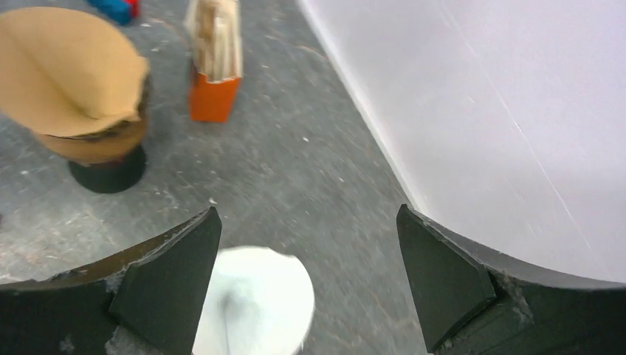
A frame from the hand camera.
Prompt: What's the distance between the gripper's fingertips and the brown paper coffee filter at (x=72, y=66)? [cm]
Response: 27.9cm.

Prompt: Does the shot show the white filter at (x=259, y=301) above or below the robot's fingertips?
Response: Below.

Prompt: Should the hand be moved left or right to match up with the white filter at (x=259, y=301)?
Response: Left.

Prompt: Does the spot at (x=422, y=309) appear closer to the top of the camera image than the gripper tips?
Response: No.

